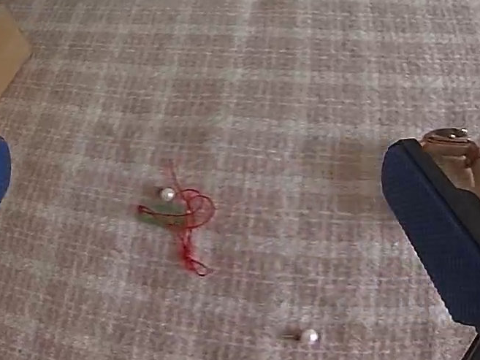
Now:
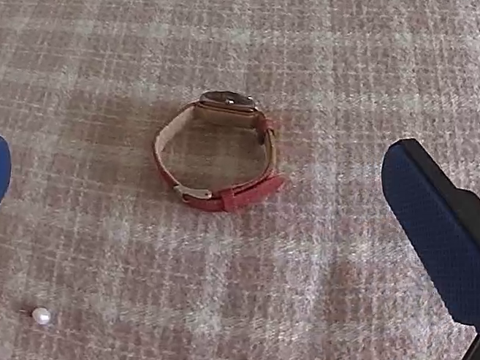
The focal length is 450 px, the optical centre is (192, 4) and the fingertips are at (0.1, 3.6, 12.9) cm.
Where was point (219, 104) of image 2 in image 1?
[444, 139]
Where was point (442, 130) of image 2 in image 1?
out of view
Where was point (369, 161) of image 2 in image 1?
out of view
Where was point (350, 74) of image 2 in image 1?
out of view
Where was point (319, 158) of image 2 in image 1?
out of view
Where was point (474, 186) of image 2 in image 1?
out of view
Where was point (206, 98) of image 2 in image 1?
[434, 135]
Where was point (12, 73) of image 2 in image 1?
[241, 122]
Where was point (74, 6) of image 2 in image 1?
[286, 58]
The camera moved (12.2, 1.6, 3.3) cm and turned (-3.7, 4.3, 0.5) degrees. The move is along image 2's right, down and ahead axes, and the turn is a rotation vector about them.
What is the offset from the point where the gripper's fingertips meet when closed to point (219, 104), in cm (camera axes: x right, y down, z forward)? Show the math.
Match in image 1: (444, 139)
Lens distortion: too large to triangulate
Estimated depth ≈ 21.5 cm
Right of the camera = (x - centre x) × depth / focal length = (219 - 192) × 21.5 / 450 = 1.3 cm
Down from the camera = (y - centre y) × depth / focal length = (104 - 4) × 21.5 / 450 = 4.8 cm
From the fingertips = (right, down, depth) - fingertips = (1.3, 4.8, 21.5) - (0.1, 3.6, 12.9) = (1.2, 1.2, 8.6) cm
Would the fingertips close on that exact spot? no
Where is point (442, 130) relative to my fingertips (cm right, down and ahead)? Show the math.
Match in image 1: out of view, so can't triangulate
Estimated depth ≈ 20.6 cm
Right of the camera ≈ 13.3 cm
Down from the camera ≈ 6.7 cm
From the fingertips = (right, down, depth) - fingertips = (13.3, 6.7, 20.6) - (0.1, 3.6, 12.9) = (13.2, 3.1, 7.7) cm
Would the fingertips close on that exact spot? no
